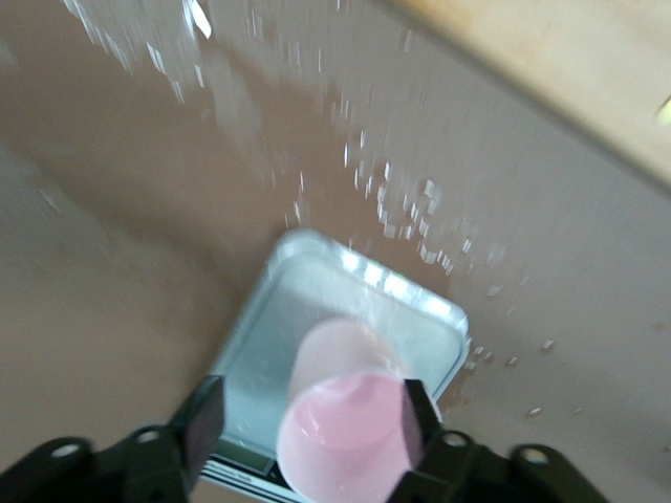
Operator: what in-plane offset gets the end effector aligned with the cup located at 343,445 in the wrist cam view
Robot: 0.013 m right; 0.043 m down.
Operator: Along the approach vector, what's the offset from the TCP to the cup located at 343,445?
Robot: Roughly 0.048 m.
